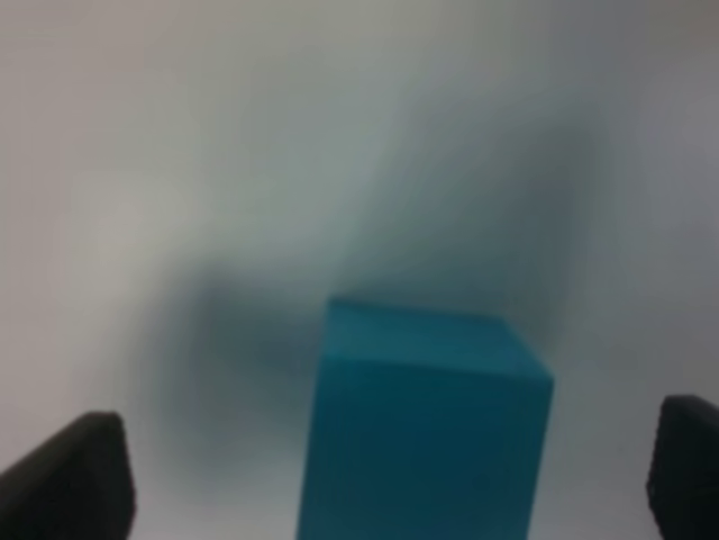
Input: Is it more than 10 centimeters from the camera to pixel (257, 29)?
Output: Yep
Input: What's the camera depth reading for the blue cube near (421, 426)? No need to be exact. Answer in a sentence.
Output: The blue cube near (421, 426) sits 11 centimeters from the camera.
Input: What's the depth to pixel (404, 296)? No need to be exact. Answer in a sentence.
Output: The distance between the lens and pixel (404, 296) is 14 centimeters.
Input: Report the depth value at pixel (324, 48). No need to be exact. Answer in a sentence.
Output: In this image, the depth of pixel (324, 48) is roughly 14 centimeters.
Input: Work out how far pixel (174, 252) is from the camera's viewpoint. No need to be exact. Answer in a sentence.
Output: Seen from the camera, pixel (174, 252) lies at a depth of 14 centimeters.
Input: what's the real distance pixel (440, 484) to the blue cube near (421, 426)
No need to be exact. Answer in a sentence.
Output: The distance of pixel (440, 484) from the blue cube near (421, 426) is about 1 centimeter.
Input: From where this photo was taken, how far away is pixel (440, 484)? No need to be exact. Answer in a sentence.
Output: Along the camera's viewing axis, pixel (440, 484) is 11 centimeters out.
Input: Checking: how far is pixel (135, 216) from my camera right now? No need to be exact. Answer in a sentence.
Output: Pixel (135, 216) appears at a camera distance of 14 centimeters.
